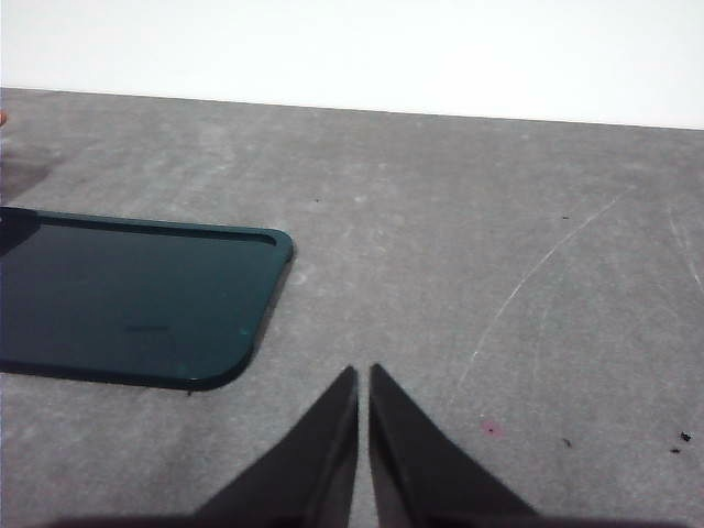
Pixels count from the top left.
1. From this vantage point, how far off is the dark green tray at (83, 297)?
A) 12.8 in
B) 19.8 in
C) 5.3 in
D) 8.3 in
A
